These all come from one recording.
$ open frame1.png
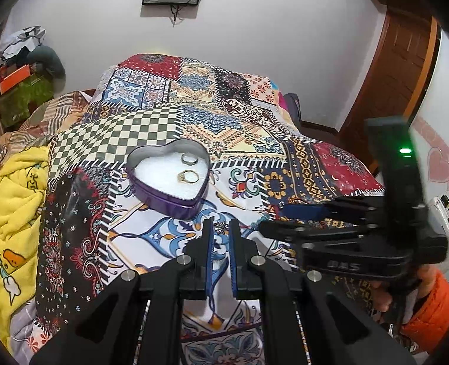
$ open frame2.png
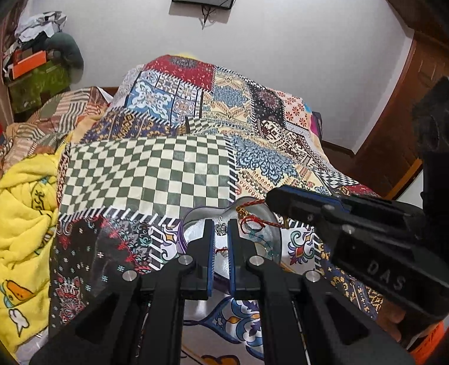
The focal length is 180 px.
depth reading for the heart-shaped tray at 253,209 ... 7.4 in
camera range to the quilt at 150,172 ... 7.8 in
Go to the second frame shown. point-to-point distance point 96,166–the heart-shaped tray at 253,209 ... 8.6 in
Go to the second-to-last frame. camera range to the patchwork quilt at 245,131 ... 12.3 in
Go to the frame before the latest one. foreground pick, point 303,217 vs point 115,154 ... Point 303,217
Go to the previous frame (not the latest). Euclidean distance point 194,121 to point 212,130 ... 1.3 in
